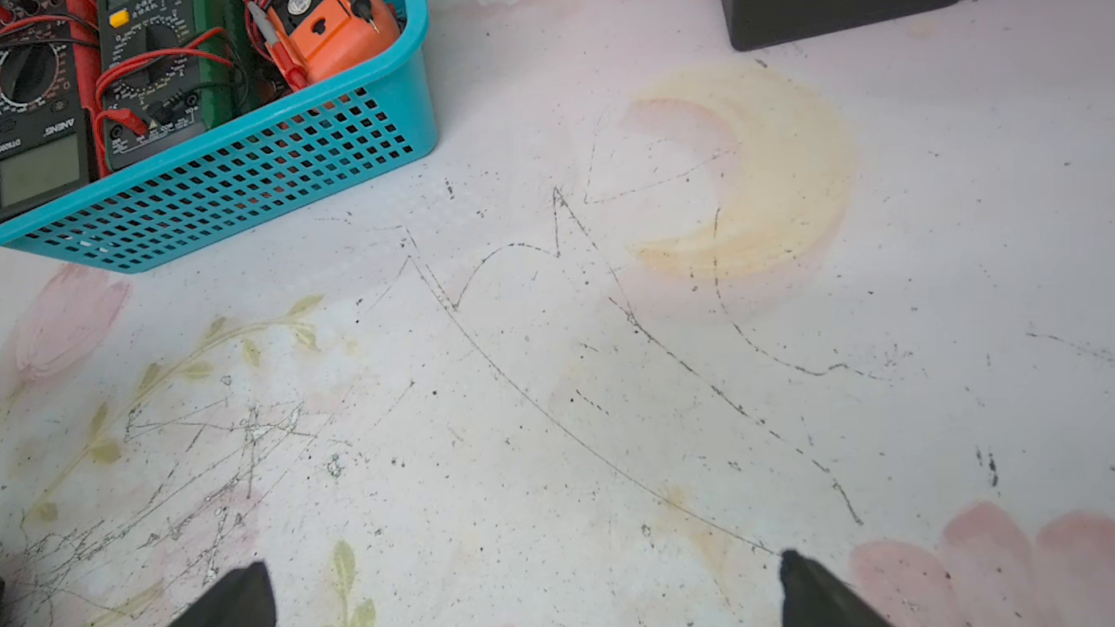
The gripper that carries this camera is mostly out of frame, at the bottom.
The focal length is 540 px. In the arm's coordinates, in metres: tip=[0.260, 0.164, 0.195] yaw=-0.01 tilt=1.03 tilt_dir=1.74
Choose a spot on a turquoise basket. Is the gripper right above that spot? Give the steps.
Turquoise basket: pixel (249, 181)
Where the gripper would land: (631, 621)
Offset right in the picture ≈ -0.226 m
Offset up in the picture ≈ 0.239 m
Picture right, in the arm's axes = (cos(yaw), sin(yaw)) = (cos(-0.01), sin(-0.01)) = (1.000, -0.010)
Picture up, in the arm's axes = (-sin(yaw), cos(yaw)) = (0.010, 1.000)
Move = offset right × picture right + offset up × picture up = -0.226 × (1.000, -0.010) + 0.239 × (0.010, 1.000) = (-0.224, 0.241) m
Goal = tip + move = (0.260, 0.164) + (-0.224, 0.241) = (0.036, 0.405) m
Length of the move = √((-0.224)² + 0.241²) = 0.329 m
Lined up (within 0.02 m)? 0.329 ≥ 0.02, so no
